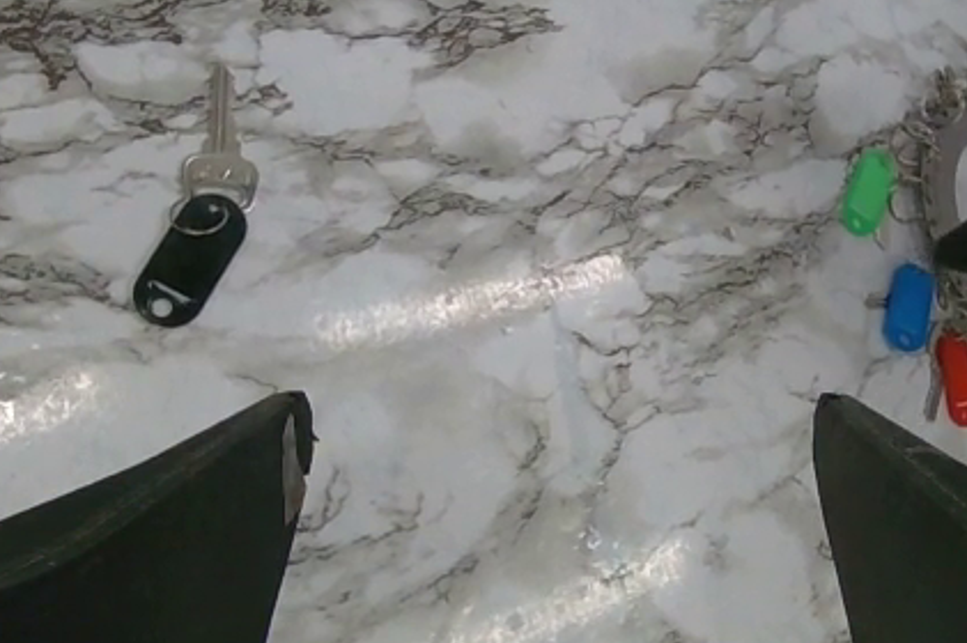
Suppose the green-tagged key located at <873, 177> gets bumped leftward in the photo. Does that move it toward the centre?
=> yes
If a hook dragged the green-tagged key located at <873, 177> horizontally until it lined up with the picture's centre, would it move left or right?
=> left
